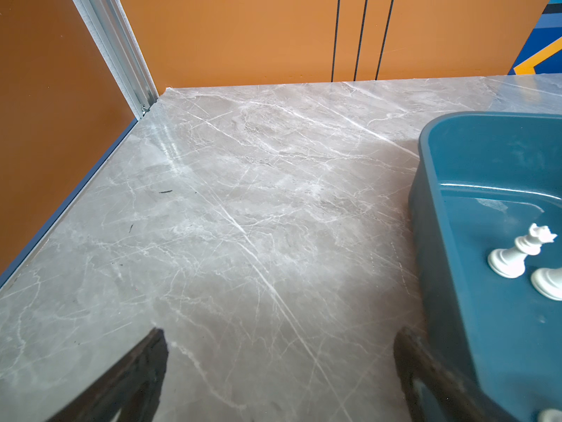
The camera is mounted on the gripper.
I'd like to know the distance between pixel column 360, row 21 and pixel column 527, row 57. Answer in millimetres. Roughly 264 mm
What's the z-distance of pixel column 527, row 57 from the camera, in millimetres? Roughly 357 mm
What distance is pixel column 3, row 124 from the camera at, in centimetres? Roughly 22.7 cm
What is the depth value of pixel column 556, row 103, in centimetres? Roughly 30.3 cm
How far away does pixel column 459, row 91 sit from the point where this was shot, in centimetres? Roughly 34.1 cm
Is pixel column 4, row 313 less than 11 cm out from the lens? No
